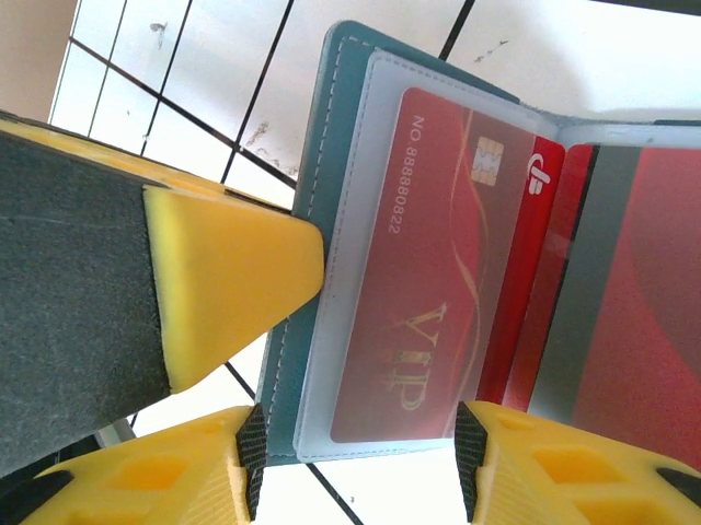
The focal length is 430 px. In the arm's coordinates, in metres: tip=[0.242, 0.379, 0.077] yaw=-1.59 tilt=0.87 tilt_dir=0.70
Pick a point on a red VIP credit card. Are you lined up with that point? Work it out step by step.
Red VIP credit card: at (438, 264)
Where the gripper would land if lowered vertically: (405, 413)
Offset right in the picture: about 0.010 m
Offset up in the picture: about 0.036 m
Picture right, in the arm's axes = (cos(yaw), sin(yaw)) = (cos(-1.59), sin(-1.59)) = (-0.019, -1.000)
Picture up, in the arm's axes = (-sin(yaw), cos(yaw)) = (1.000, -0.019)
Move = offset right * picture right + offset up * picture up = 0.010 * (-0.019, -1.000) + 0.036 * (1.000, -0.019) = (0.036, -0.011) m
Target = tip + move = (0.242, 0.379) + (0.036, -0.011) = (0.278, 0.368) m
Length of the move = sqrt(0.036^2 + (-0.011)^2) = 0.038 m
Lined up (within 0.02 m)? 0.038 >= 0.02, so no
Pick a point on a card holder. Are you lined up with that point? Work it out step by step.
Card holder: at (301, 329)
Where the gripper would land if lowered vertically: (405, 413)
Offset right in the picture: about -0.009 m
Offset up in the picture: about 0.021 m
Picture right, in the arm's axes = (cos(yaw), sin(yaw)) = (cos(-1.59), sin(-1.59)) = (-0.019, -1.000)
Picture up, in the arm's axes = (-sin(yaw), cos(yaw)) = (1.000, -0.019)
Move = offset right * picture right + offset up * picture up = -0.009 * (-0.019, -1.000) + 0.021 * (1.000, -0.019) = (0.021, 0.009) m
Target = tip + move = (0.242, 0.379) + (0.021, 0.009) = (0.263, 0.388) m
Length of the move = sqrt(0.021^2 + 0.009^2) = 0.023 m
Lined up (within 0.02 m)? 0.023 >= 0.02, so no
